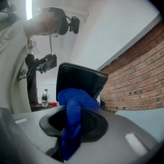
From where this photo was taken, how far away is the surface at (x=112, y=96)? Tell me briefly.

Estimated at 679 mm.

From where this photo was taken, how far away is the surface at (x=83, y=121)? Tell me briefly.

Estimated at 80 mm.

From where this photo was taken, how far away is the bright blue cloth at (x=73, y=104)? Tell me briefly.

Estimated at 90 mm.

